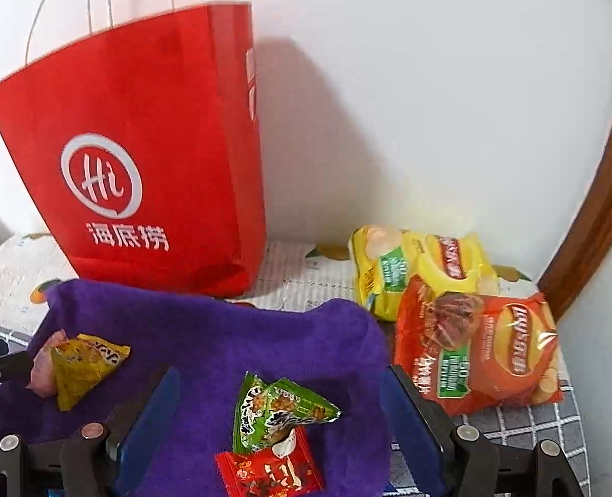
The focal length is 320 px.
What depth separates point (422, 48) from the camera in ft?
0.804

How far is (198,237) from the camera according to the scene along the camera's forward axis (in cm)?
25.2

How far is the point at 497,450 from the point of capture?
0.059 m

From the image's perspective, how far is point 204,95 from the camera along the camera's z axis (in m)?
0.172

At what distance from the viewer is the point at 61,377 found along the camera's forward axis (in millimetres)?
187

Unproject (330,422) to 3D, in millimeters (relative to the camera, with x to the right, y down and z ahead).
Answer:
(21, 133, 216)

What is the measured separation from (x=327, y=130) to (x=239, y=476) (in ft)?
1.045

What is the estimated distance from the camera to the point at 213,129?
18.9cm

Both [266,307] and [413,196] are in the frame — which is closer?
[266,307]

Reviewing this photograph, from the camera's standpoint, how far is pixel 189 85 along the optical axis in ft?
0.546

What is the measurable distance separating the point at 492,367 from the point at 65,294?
0.427 metres

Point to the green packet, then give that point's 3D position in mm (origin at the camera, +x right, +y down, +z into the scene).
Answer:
(279, 410), at (-16, 106, 188)

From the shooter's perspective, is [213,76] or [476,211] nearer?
[213,76]

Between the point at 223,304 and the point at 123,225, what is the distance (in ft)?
0.384

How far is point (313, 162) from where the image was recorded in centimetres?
33.6

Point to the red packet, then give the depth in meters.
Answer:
[268, 481], 0.171 meters

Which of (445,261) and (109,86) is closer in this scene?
(109,86)

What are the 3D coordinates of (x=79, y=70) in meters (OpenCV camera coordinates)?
(-0.148, -0.129, 0.148)

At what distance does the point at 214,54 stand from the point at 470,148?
284 mm
